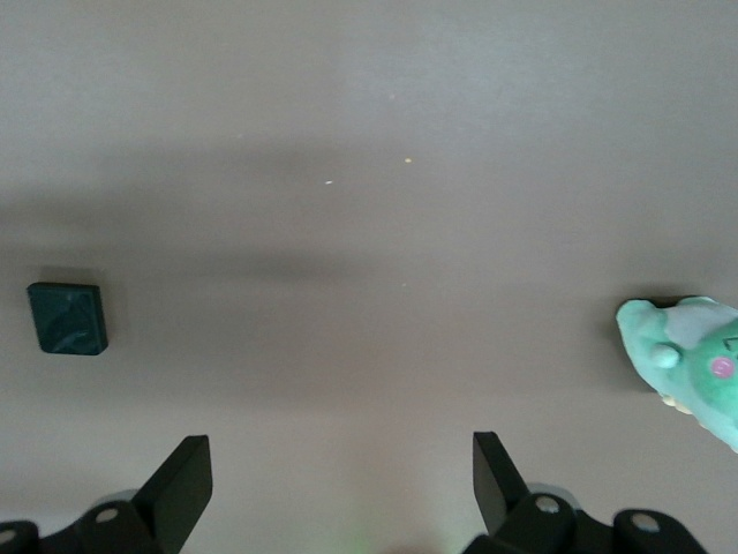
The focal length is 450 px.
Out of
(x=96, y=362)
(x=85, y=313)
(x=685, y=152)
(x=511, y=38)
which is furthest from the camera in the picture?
(x=96, y=362)

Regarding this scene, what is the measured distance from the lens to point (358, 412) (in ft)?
1.83

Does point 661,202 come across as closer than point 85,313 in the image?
Yes

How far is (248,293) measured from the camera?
0.51 metres

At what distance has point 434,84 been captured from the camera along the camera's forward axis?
424 millimetres

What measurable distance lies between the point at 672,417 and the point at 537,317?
0.23m

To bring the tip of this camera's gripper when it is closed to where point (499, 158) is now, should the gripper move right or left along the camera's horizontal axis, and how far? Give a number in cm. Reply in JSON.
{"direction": "right", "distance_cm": 13.9}

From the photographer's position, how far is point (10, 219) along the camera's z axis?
0.48 m

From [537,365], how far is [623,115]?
0.927 ft

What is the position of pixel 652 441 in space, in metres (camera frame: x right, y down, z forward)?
(0.358, 0.207, 0.564)

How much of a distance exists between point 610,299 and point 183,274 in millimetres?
479

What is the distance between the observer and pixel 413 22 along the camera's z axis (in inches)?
16.00

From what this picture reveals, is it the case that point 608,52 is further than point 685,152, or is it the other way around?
point 685,152

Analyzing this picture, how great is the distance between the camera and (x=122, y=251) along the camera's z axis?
490mm

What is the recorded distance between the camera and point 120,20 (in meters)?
0.41

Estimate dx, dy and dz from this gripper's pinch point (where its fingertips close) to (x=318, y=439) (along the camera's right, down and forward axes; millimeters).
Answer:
(-57, 146, 409)

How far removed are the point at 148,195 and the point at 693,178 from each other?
564 mm

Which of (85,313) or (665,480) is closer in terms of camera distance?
(85,313)

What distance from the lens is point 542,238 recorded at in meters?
0.47

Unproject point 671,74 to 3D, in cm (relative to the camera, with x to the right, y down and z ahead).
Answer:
(28.3, -19.3, 41.6)

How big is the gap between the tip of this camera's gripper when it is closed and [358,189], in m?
0.33

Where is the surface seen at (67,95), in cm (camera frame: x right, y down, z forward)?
(-29.9, -18.0, 43.4)

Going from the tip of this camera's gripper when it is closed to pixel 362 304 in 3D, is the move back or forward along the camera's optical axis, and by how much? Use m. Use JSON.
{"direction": "forward", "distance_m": 0.342}

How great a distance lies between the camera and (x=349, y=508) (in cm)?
61.3

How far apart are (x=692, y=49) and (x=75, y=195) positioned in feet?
2.05

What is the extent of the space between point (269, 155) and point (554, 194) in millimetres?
294

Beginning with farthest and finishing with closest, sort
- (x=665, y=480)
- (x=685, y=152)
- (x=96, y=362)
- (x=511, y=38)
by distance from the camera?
(x=665, y=480) → (x=96, y=362) → (x=685, y=152) → (x=511, y=38)
